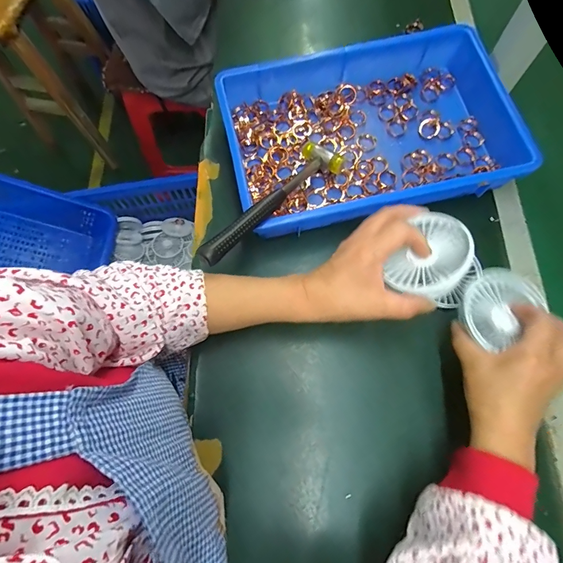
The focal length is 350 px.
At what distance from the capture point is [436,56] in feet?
1.653

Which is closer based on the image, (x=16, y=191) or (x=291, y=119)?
(x=291, y=119)

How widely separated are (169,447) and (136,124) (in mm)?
966

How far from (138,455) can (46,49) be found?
1.525 m

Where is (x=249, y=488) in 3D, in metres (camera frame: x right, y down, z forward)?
(-0.038, 0.247, 0.416)

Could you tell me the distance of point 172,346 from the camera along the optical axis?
36.4cm

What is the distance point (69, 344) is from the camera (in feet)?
0.772

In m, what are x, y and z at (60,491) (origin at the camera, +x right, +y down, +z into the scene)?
(-0.115, 0.109, 0.180)

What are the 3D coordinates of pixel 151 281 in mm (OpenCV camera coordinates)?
(-129, 0, 344)

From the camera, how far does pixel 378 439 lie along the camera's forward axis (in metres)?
0.407

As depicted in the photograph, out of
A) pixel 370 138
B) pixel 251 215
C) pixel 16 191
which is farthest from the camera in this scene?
pixel 16 191

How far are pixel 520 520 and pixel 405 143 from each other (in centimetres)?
44.2

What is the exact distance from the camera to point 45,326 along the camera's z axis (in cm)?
21.1

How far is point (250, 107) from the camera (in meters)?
0.519

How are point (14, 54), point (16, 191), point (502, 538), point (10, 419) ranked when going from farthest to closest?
point (14, 54) > point (16, 191) > point (502, 538) > point (10, 419)

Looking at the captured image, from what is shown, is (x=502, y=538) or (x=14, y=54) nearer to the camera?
(x=502, y=538)

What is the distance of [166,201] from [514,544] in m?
0.965

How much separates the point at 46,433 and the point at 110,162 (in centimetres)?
137.4

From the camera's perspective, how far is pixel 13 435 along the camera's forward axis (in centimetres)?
17.1

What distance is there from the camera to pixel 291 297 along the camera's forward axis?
0.345 metres

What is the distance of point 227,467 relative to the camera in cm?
42.4

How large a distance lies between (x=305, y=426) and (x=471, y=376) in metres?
0.203

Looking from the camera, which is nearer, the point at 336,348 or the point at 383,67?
the point at 336,348
